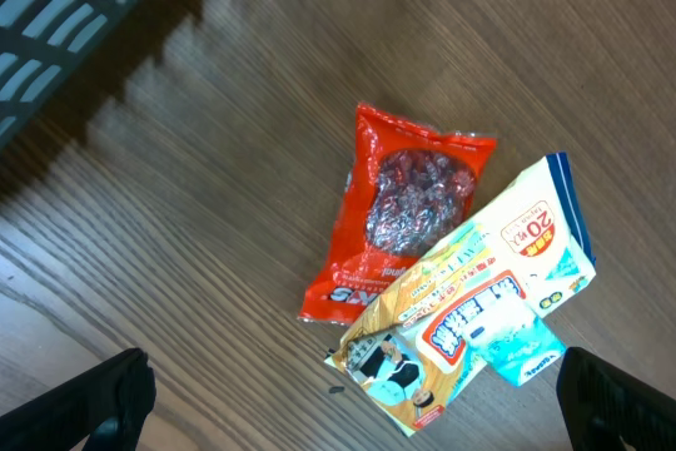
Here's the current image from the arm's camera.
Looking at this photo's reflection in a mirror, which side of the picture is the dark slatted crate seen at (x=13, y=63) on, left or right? right
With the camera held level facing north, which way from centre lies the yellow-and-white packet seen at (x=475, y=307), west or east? east
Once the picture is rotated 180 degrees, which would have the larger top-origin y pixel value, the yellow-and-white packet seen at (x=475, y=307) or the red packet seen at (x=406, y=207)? the red packet
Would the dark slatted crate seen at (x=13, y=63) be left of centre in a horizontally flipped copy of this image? no
